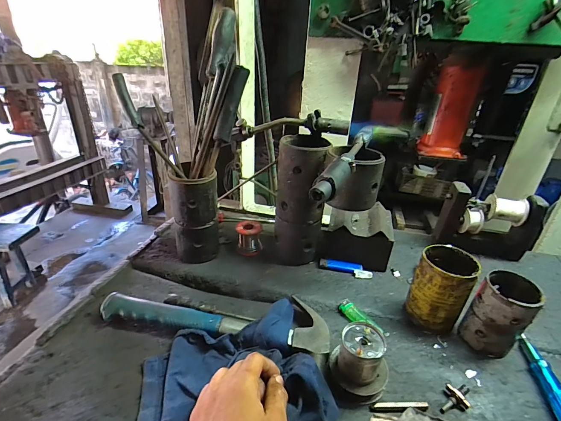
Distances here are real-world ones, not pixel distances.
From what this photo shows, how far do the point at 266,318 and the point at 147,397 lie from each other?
174mm

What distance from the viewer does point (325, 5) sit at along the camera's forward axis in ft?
2.163

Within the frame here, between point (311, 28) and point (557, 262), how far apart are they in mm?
741

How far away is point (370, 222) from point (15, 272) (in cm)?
245.2

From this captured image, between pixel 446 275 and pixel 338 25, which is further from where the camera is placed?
pixel 338 25

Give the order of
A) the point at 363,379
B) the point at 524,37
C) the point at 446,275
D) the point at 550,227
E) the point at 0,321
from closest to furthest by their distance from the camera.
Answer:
the point at 363,379
the point at 446,275
the point at 524,37
the point at 550,227
the point at 0,321

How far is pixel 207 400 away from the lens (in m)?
0.306

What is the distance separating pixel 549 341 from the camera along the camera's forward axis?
46.1 centimetres

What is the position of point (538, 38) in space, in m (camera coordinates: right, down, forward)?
(0.510, -0.339, 0.612)

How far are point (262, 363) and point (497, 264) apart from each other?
0.571 meters

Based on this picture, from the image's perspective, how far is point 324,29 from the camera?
2.259ft

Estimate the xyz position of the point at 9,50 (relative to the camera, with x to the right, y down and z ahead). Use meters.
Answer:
(-1.834, -1.076, 2.096)

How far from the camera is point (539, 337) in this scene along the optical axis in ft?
1.529

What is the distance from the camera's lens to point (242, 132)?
60.0 cm

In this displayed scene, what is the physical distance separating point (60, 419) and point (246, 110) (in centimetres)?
56.3

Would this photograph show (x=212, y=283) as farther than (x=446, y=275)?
Yes

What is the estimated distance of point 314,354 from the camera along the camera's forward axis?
15.79 inches

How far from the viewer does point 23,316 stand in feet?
6.245

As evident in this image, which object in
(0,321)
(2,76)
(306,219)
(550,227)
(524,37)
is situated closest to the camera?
(306,219)

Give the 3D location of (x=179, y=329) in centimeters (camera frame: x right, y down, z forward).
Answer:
(-14.4, 17.0, 43.4)

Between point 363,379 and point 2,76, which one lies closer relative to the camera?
point 363,379

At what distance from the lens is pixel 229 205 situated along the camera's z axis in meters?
0.761

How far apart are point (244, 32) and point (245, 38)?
1.1 cm
